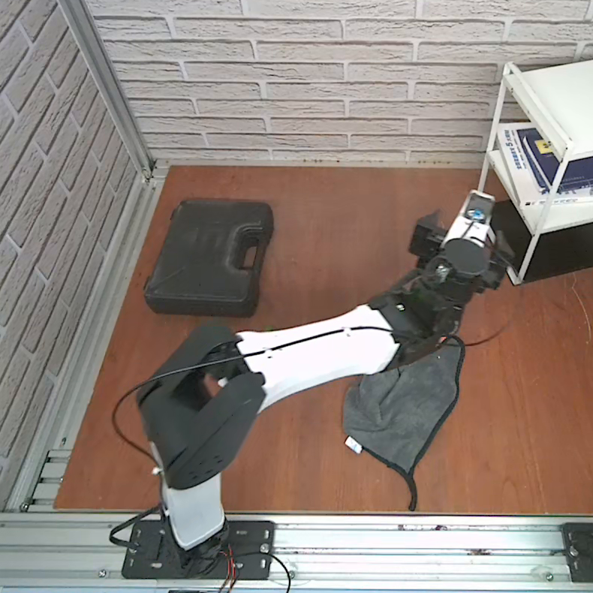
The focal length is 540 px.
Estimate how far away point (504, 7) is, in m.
0.978
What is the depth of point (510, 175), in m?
0.967
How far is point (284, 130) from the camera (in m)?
1.195
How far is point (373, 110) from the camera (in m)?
1.148
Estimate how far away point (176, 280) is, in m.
0.961
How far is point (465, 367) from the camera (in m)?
0.931
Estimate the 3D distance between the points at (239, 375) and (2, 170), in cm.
56.1
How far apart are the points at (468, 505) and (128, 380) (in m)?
0.583
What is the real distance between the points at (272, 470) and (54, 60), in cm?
76.3
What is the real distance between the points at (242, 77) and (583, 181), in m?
0.683
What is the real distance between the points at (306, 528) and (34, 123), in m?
0.750
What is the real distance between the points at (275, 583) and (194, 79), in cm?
88.5
